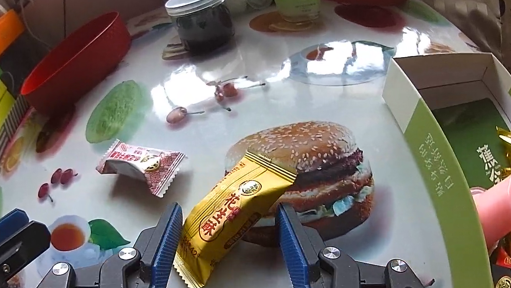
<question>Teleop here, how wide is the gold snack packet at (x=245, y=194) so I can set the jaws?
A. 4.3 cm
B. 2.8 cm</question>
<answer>B. 2.8 cm</answer>
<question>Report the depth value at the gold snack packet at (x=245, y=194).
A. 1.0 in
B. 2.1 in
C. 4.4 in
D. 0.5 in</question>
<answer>C. 4.4 in</answer>
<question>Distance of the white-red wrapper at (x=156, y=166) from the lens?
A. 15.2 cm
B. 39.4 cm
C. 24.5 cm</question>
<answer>A. 15.2 cm</answer>
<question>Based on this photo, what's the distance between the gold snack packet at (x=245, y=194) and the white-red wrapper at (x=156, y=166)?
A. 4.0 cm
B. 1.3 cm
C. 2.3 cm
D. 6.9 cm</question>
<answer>D. 6.9 cm</answer>
